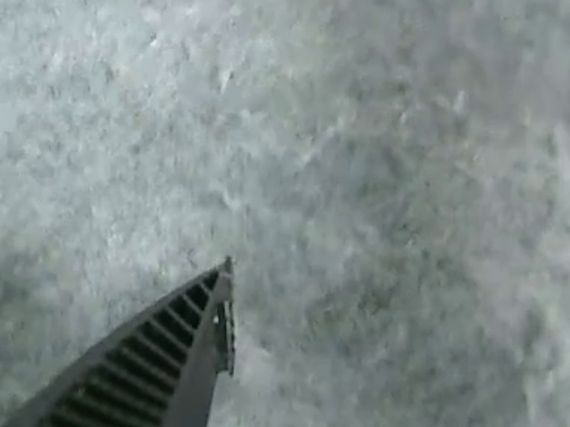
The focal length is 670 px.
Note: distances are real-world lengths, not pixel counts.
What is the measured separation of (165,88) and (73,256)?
6.2 centimetres

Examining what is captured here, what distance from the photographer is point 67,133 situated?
0.201 metres

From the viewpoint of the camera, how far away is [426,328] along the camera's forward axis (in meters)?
0.196

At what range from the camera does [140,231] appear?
0.633ft

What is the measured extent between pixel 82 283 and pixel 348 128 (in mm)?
96

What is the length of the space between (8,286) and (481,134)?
0.155 m

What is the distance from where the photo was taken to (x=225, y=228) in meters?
0.198

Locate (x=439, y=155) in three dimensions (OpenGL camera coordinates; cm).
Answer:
(5.1, 1.9, -22.0)

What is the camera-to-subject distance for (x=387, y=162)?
216 millimetres

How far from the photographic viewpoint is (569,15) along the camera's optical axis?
255 millimetres

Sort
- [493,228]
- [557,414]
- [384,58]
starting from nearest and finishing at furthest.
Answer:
[557,414], [493,228], [384,58]

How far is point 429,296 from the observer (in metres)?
0.200

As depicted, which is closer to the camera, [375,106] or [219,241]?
[219,241]

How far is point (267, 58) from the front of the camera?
0.739 feet

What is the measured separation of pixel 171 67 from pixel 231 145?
0.112 feet

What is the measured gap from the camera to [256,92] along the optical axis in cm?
21.9

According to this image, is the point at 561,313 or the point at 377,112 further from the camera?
the point at 377,112

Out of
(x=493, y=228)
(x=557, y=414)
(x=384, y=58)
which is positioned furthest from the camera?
(x=384, y=58)

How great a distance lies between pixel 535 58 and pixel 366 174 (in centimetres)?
8.4

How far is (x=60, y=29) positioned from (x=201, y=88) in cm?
5.1

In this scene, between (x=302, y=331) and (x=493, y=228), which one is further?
(x=493, y=228)

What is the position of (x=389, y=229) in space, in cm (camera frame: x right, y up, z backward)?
(3.2, -0.5, -20.6)

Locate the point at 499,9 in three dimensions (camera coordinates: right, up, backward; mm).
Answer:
(81, 77, -251)
